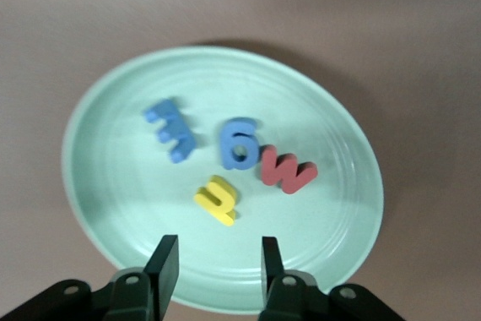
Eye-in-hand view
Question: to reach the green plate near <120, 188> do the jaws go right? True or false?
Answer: false

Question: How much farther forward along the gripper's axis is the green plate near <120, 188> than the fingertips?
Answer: 7.4 cm along the approach axis.

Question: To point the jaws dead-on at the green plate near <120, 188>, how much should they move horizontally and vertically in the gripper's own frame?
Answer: You'd move 7.6 cm to the left and 2.1 cm up.

